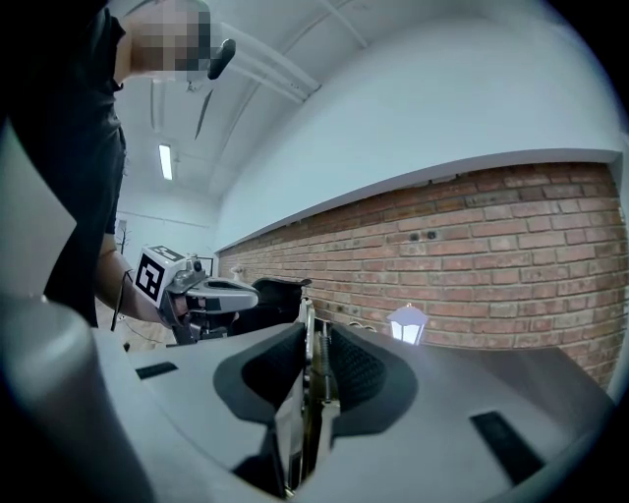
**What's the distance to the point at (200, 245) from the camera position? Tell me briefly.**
Close to 3.53 m.

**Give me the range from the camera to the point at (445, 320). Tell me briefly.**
About 0.43 m from the camera.

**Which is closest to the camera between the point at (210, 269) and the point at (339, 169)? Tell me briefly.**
The point at (339, 169) sits closer.

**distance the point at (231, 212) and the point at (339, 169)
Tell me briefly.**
I'd say 2.47 m.

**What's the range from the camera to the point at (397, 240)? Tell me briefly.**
The point at (397, 240) sits about 0.62 m away.

